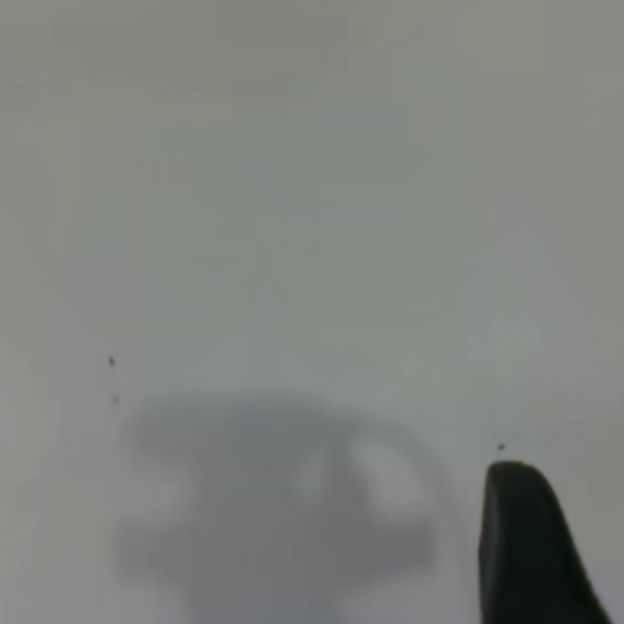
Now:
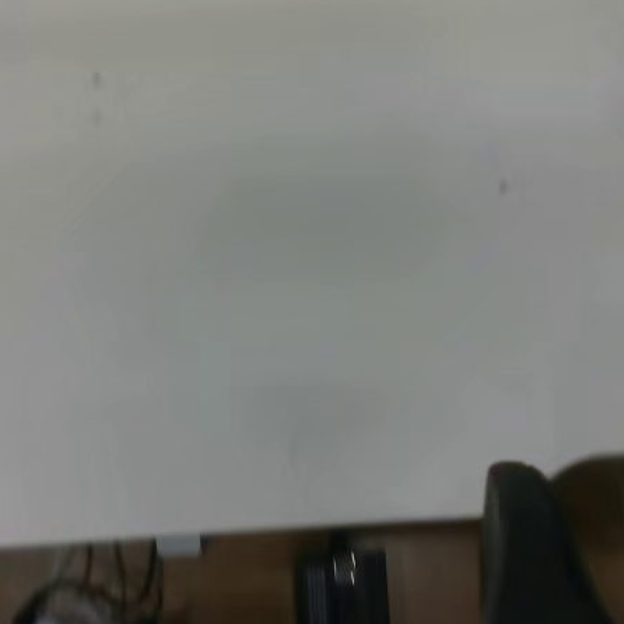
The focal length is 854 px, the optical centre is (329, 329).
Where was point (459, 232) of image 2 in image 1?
[475, 521]
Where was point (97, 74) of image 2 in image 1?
[102, 375]
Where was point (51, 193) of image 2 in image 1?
[64, 510]
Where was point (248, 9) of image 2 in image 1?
[252, 292]
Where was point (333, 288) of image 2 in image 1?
[353, 590]
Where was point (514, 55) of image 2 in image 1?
[523, 322]
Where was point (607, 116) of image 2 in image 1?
[618, 385]
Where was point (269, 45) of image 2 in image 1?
[276, 329]
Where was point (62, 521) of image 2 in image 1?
out of view
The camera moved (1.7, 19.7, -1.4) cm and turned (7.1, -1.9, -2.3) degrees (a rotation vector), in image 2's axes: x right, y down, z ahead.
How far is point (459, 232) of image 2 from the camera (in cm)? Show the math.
Match in image 1: (475, 521)
Lens distortion: small
Without the rotation = (475, 521) rotated by (-7.1, 1.9, 2.3) degrees = (500, 644)
Shift in y = 644 - 232 = 412 px
Pixels from centre = 644 - 329 = 315 px
Depth = (focal length * move down - pixels from centre * move ahead) / shift = (854 * 19.7 - 315 * (-1.4)) / 412 = (16823.8 - (-441)) / 412 = 17264.8 / 412 = 41.9 cm
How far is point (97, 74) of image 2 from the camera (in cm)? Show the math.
Match in image 1: (102, 375)
Lens distortion: small
Without the rotation = (102, 375) rotated by (-7.1, 1.9, 2.3) degrees = (125, 473)
Shift in y = 473 - 74 = 399 px
Pixels from centre = 473 - 329 = 144 px
Depth = (focal length * move down - pixels from centre * move ahead) / shift = (854 * 19.7 - 144 * (-1.4)) / 399 = (16823.8 - (-201.6)) / 399 = 17025.4 / 399 = 42.7 cm
